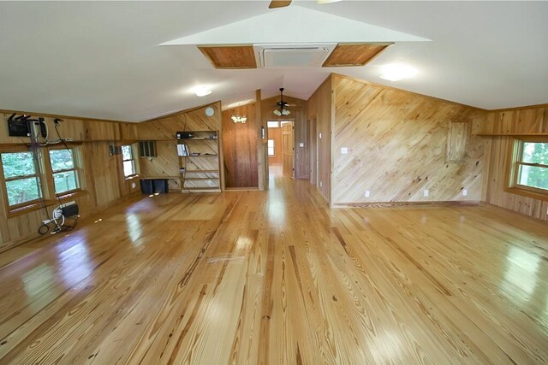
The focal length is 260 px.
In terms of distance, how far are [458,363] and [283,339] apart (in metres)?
1.12

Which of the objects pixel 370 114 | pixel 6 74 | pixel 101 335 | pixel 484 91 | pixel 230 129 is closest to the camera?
pixel 101 335

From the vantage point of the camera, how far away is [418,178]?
540 cm

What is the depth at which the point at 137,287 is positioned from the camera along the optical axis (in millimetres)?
2533

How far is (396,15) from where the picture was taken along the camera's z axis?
2.53 metres

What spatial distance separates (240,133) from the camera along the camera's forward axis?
9.21m

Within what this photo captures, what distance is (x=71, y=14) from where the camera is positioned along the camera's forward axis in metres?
1.92

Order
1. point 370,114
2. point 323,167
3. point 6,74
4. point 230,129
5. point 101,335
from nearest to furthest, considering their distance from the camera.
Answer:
point 101,335 < point 6,74 < point 370,114 < point 323,167 < point 230,129

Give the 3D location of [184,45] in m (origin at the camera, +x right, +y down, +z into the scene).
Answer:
(-1.01, -1.54, 2.91)

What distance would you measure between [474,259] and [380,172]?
8.57ft

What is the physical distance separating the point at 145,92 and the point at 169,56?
1464 mm

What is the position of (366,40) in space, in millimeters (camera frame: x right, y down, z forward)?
(1059, -1635, 2971)

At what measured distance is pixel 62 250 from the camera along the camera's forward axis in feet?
11.2

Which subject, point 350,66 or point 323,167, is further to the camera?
point 323,167

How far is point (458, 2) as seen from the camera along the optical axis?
2.06 meters

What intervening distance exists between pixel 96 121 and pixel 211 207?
9.50ft

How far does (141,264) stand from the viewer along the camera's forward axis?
9.81 ft

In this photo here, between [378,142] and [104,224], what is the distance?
212 inches

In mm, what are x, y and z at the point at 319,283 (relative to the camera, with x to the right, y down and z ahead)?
(454, 1001, 2559)

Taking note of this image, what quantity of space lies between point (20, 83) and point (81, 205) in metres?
2.90

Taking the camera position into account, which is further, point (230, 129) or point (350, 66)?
point (230, 129)

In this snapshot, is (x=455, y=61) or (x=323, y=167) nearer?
(x=455, y=61)

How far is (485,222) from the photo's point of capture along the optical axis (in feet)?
14.1
